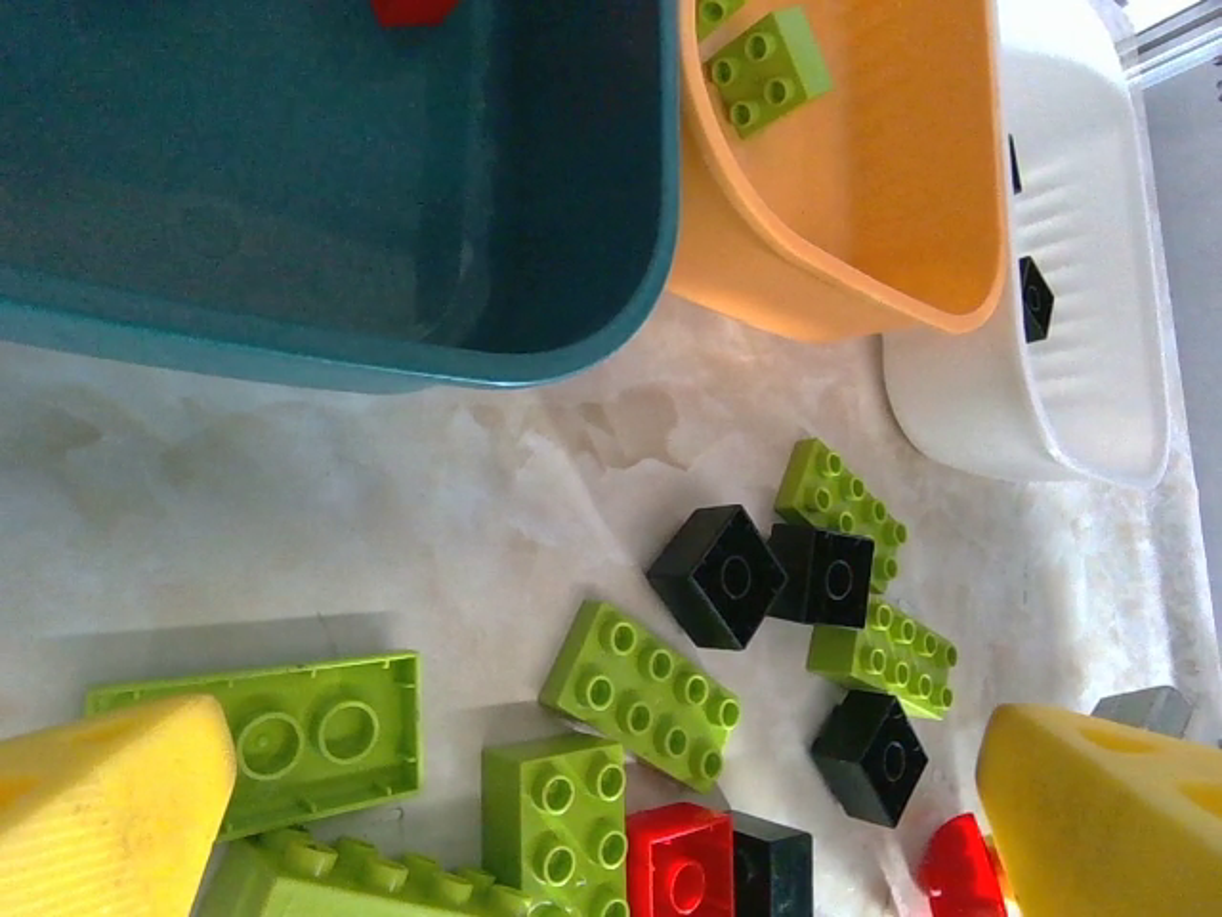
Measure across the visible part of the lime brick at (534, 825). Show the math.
Physical size ≈ 3.5 cm
Opposite edges: (484, 825), (623, 825)
Size in the image = 623 - 484 = 139 px
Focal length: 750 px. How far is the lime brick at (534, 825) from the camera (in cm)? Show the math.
Depth = focal length · physical size / size in the image = 750 · 3.5 / 139 = 18.9 cm
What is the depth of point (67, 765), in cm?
7.2
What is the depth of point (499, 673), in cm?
19.8
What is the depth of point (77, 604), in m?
0.144
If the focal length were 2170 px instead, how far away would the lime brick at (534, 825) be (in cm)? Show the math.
Depth = focal length · physical size / size in the image = 2170 · 3.5 / 139 = 54.6 cm
